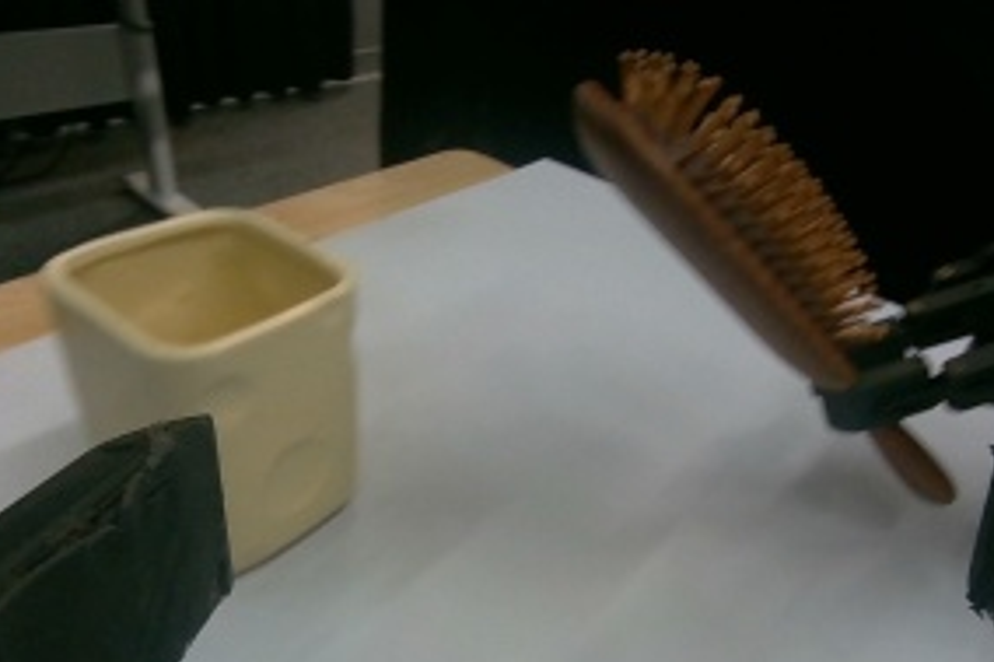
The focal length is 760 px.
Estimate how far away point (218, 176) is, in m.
1.911
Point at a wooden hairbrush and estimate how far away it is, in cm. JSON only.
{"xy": [715, 183], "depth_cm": 23.4}
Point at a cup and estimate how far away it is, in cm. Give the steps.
Location: (201, 302)
Opposite edges: (180, 219), (274, 556)
Size in pixels = √((274 - 180)² + (556 - 219)²) = 350 px
Real size ≈ 13.3 cm
Distance from the camera = focal length · real size / size in pixels = 760 · 13.3 / 350 = 28.9 cm
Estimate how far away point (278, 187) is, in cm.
189.8
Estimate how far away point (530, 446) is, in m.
0.382
